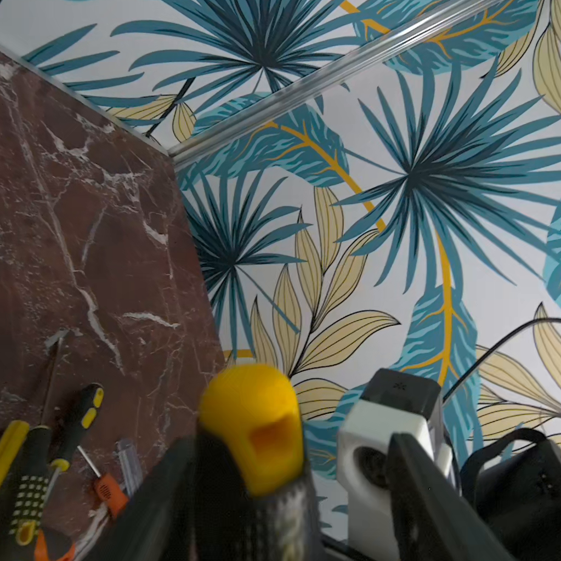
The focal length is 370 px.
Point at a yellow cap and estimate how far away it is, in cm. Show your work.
Position in the image: (272, 443)
Edges: (227, 447), (296, 397)
Span in pixels = √((296 − 227)² + (447 − 397)²) = 85 px
Real span ≈ 1.6 cm
Depth = focal length × real span / span in pixels = 370 × 1.6 / 85 = 7.0 cm
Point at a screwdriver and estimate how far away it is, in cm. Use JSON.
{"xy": [81, 416], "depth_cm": 36.1}
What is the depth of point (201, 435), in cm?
7.5
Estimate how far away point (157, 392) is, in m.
0.505
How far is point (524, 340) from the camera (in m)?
0.635
